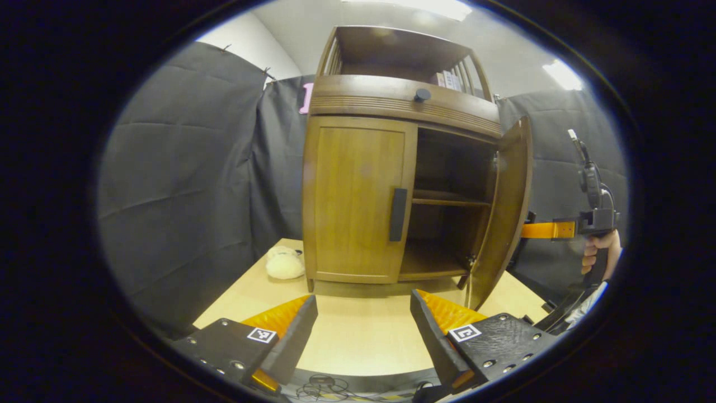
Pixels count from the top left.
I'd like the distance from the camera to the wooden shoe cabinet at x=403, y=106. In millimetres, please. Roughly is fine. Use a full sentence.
Looking through the camera, the wooden shoe cabinet at x=403, y=106 is about 414 millimetres away.
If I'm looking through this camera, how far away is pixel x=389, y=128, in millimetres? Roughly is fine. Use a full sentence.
The camera sees pixel x=389, y=128 at a depth of 416 millimetres.
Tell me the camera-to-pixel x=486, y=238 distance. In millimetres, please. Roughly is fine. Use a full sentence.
The depth of pixel x=486, y=238 is 512 millimetres.
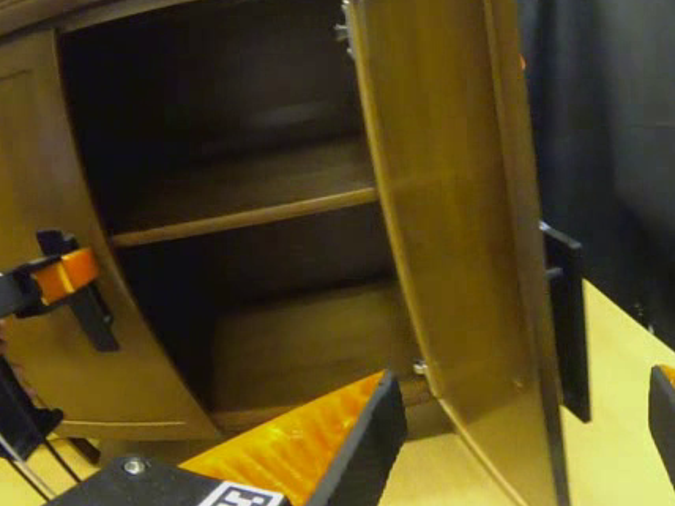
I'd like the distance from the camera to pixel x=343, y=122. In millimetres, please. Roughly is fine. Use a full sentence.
Looking through the camera, pixel x=343, y=122 is about 757 millimetres away.
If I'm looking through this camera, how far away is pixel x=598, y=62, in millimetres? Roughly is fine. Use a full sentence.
The camera sees pixel x=598, y=62 at a depth of 907 millimetres.
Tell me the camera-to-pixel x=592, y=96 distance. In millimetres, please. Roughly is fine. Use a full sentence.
The depth of pixel x=592, y=96 is 963 millimetres.
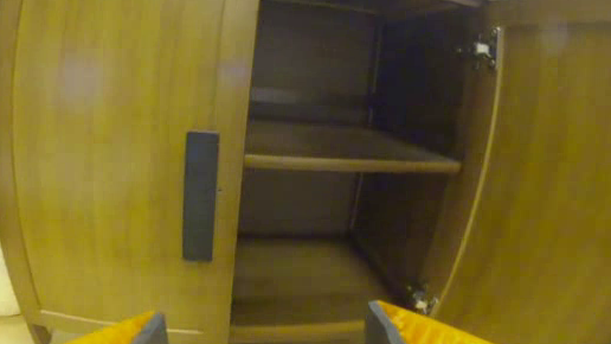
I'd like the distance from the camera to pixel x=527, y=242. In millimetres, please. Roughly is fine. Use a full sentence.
Looking through the camera, pixel x=527, y=242 is about 392 millimetres away.
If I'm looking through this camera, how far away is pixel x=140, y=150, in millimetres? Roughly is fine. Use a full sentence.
The camera sees pixel x=140, y=150 at a depth of 358 millimetres.
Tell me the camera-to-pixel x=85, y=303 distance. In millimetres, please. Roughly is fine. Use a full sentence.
The depth of pixel x=85, y=303 is 400 millimetres.
